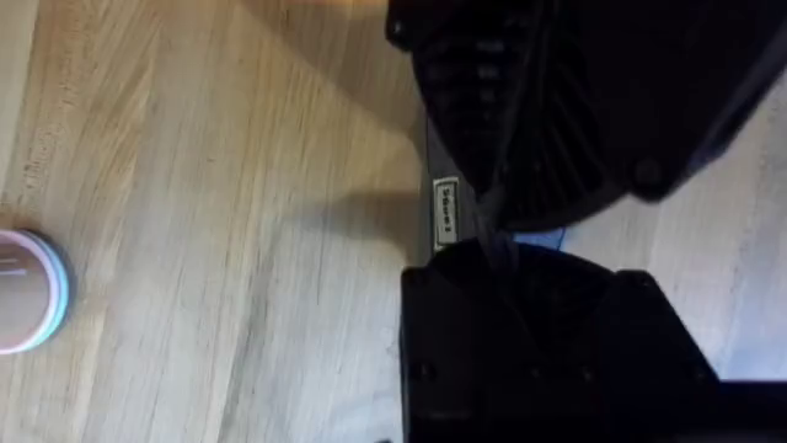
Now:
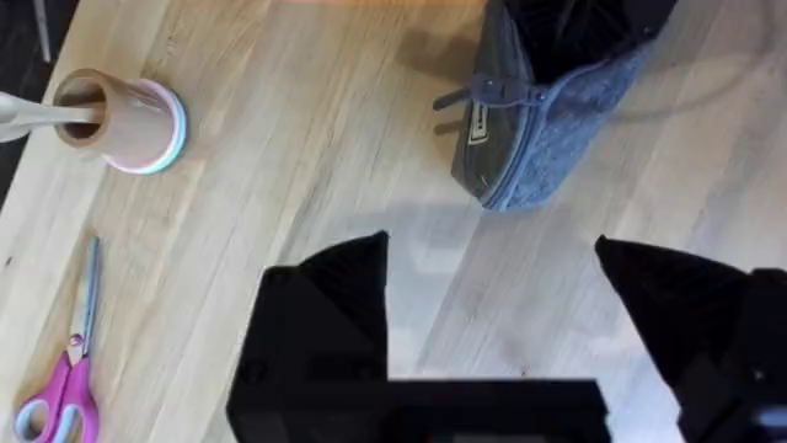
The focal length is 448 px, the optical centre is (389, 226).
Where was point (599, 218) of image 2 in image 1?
hidden
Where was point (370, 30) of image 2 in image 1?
[279, 115]
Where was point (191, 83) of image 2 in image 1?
[65, 220]
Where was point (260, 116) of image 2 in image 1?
[161, 247]
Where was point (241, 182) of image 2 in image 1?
[154, 335]
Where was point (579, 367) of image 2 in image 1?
out of view
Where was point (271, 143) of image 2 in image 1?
[182, 279]
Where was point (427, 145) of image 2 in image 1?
[380, 248]
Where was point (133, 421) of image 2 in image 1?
out of view
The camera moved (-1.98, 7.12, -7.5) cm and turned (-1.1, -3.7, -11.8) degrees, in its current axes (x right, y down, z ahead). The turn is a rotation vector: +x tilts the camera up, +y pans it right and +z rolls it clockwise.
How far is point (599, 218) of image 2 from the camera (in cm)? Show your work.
In image 1: hidden, so can't triangulate
Estimated depth ≈ 32.7 cm
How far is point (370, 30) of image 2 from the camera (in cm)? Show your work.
In image 1: (279, 115)
Lens distortion: small
Without the rotation = (279, 115) rotated by (1.1, 3.7, 11.8) degrees = (334, 90)
Disparity in y = 90 − 30 = 60 px
Pixels from centre = 90 − 226 = -136 px
Depth = (focal length × move down − pixels from centre × move ahead) / disparity = (448 × 7.12 − (-136) × (-7.5)) / 60 = (3189.76 − 1020) / 60 = 2169.76 / 60 = 36.2 cm
